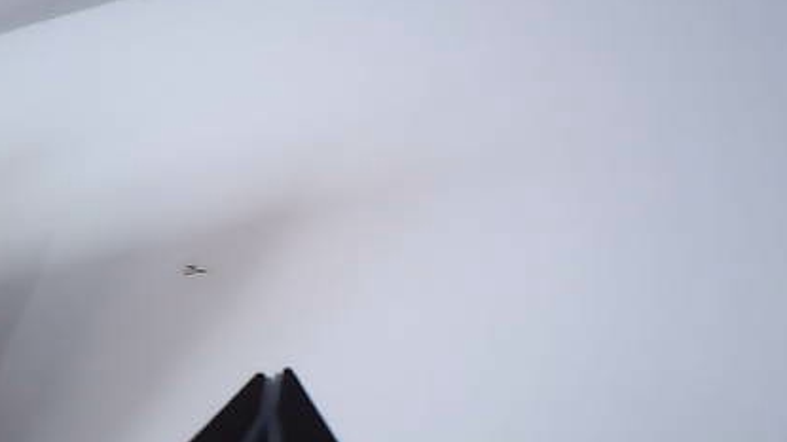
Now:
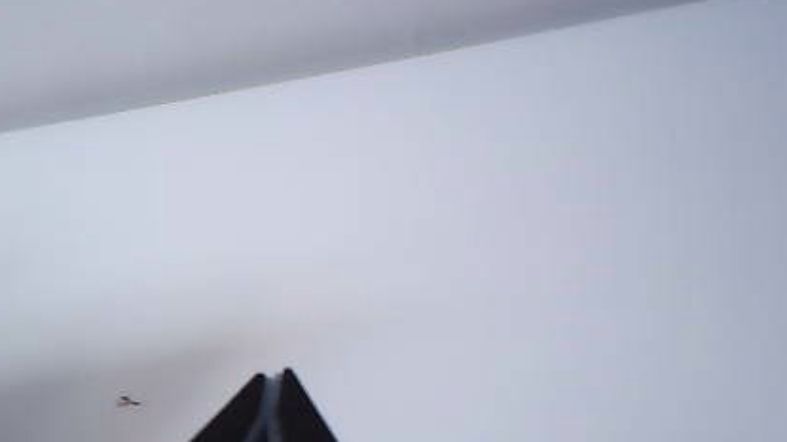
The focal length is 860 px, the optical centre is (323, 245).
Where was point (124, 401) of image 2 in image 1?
[189, 269]
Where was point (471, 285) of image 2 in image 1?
[545, 123]
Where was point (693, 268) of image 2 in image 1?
out of view
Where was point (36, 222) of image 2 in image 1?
[90, 101]
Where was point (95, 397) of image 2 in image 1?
[160, 266]
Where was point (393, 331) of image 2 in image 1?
[462, 177]
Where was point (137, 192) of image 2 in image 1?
[188, 62]
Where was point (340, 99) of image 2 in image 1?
out of view
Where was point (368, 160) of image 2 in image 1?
[428, 4]
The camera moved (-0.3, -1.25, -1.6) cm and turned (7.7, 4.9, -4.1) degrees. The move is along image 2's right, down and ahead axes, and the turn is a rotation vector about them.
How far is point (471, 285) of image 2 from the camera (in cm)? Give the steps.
Same point in image 1: (545, 123)
Lens distortion: small
Corrected for the turn = (545, 123) rotated by (-7.7, -4.9, 4.1) degrees = (470, 254)
Disparity in y = 254 - 285 = -31 px
Pixels from centre = 254 - 245 = 9 px
Depth = (focal length × move down - pixels from centre × move ahead) / disparity = (860 × (-1.25) - 9 × (-1.6)) / (-31) = (-1075 - (-14.4)) / (-31) = -1060.6 / (-31) = 34.2 cm
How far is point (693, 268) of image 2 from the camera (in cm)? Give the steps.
Same point in image 1: out of view, so can't triangulate
Estimated depth ≈ 32.7 cm
